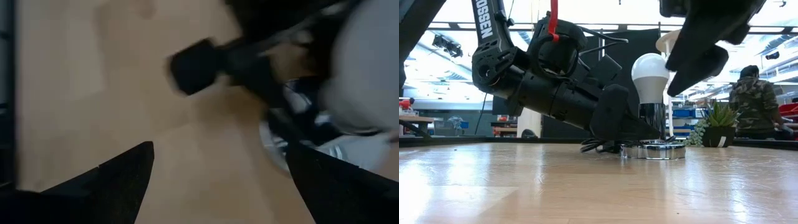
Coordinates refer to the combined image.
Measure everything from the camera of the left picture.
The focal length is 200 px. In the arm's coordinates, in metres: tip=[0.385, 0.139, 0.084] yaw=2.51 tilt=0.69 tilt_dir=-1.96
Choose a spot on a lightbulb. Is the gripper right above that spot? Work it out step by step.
Lightbulb: pixel (368, 81)
Where the gripper would land: (230, 160)
Gap right in the image ~ 0.053 m
Gap up in the image ~ 0.014 m
Image right, in the arm's axes = (cos(yaw), sin(yaw)) = (cos(2.51), sin(2.51)) = (-0.807, 0.590)
Image up, in the arm's axes = (-sin(yaw), cos(yaw)) = (-0.590, -0.807)
Move = gap right * image right + gap up * image up = 0.053 * (-0.807, 0.590) + 0.014 * (-0.590, -0.807) = (-0.051, 0.020) m
Target = tip + move = (0.385, 0.139) + (-0.051, 0.020) = (0.334, 0.159) m
Distance to move = sqrt((-0.051)**2 + 0.020**2) = 0.055 m
Lined up (within 0.02 m)? 0.055 >= 0.02, so no
